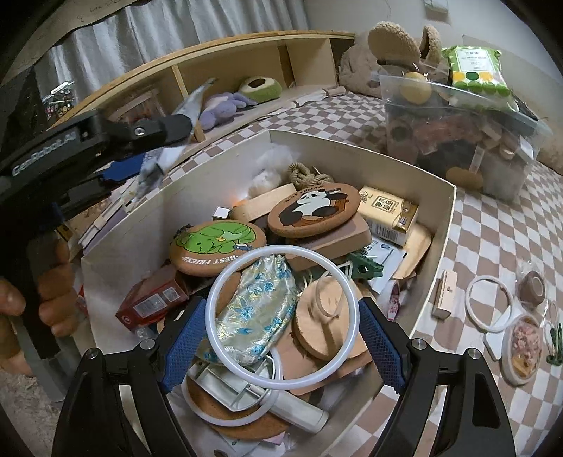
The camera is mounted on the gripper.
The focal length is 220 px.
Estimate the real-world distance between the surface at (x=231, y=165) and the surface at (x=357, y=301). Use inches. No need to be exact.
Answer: About 9 inches, straight-line.
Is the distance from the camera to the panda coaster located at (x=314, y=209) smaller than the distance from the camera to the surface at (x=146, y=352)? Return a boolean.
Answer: False
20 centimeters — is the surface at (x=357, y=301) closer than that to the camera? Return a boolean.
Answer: True
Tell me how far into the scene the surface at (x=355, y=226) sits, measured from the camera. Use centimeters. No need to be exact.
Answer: Looks like 17 centimeters.
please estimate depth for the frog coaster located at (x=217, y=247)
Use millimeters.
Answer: I'd estimate 190 millimeters.
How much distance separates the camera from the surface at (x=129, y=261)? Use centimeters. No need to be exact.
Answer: 21 centimeters, roughly.
